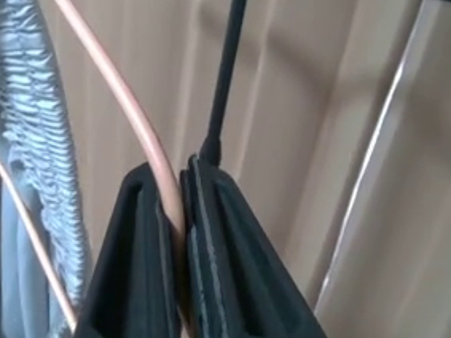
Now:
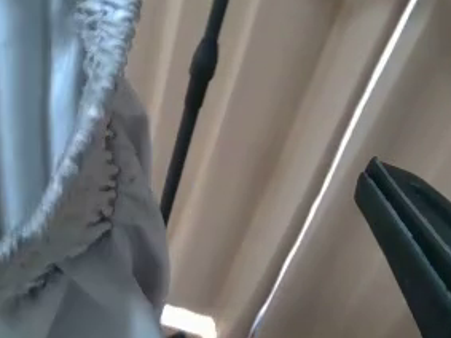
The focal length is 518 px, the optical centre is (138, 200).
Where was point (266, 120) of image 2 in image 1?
[274, 201]
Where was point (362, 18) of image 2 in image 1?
[349, 109]
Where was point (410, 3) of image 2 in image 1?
[388, 96]
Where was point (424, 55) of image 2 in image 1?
[407, 139]
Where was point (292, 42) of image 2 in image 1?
[290, 131]
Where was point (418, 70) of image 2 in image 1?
[404, 153]
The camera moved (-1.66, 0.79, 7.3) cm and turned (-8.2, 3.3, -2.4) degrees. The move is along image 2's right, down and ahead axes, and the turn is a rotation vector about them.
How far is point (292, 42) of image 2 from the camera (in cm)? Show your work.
Same point in image 1: (290, 131)
Lens distortion: small
Without the rotation = (290, 131) rotated by (8.2, -3.3, 2.4) degrees = (266, 61)
Disparity in x = 266 - 292 = -26 px
Pixels from centre = 266 - 138 = 128 px
Depth = (focal length · move right - pixels from centre · move ahead) / disparity = (518 · (-1.66) - 128 · 7.3) / (-26) = (-859.88 - 934.4) / (-26) = -1794.28 / (-26) = 69.0 cm
